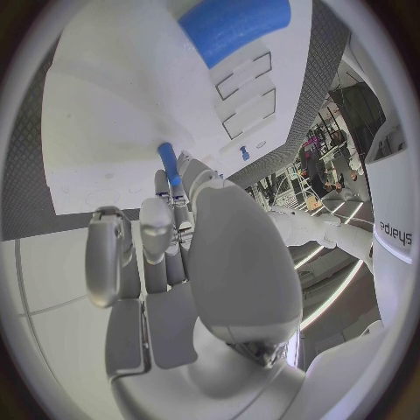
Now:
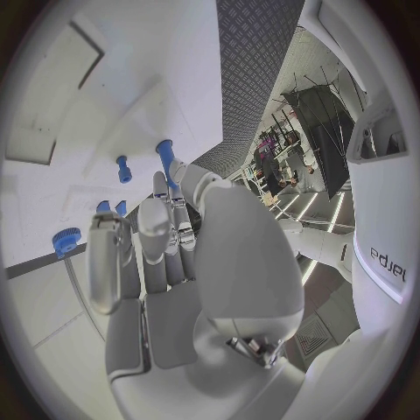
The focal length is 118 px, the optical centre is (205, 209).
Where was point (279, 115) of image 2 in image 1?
[325, 113]
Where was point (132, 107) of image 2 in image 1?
[261, 124]
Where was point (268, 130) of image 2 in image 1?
[314, 128]
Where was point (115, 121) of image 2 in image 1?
[253, 128]
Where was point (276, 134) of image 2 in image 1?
[322, 132]
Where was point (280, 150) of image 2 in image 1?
[326, 150]
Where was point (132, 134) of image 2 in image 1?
[254, 136]
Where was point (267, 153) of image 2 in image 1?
[312, 152]
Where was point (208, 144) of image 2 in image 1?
[277, 145]
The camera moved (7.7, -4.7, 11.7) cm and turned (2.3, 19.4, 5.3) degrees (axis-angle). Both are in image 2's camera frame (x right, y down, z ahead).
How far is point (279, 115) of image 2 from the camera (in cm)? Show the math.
Same point in image 1: (325, 113)
Lens distortion: too large to triangulate
Estimated depth: about 181.6 cm
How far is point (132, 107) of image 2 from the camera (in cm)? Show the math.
Same point in image 1: (261, 124)
Lens distortion: too large to triangulate
Estimated depth: about 6.6 cm
